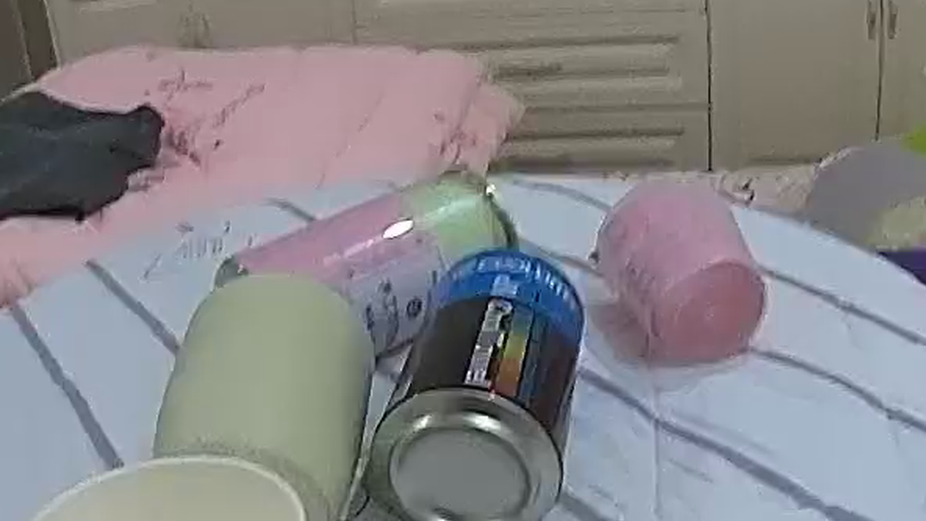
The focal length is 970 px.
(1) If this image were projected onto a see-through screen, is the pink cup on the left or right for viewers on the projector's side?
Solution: Right
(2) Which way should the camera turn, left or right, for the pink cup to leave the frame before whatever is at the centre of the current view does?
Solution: Left
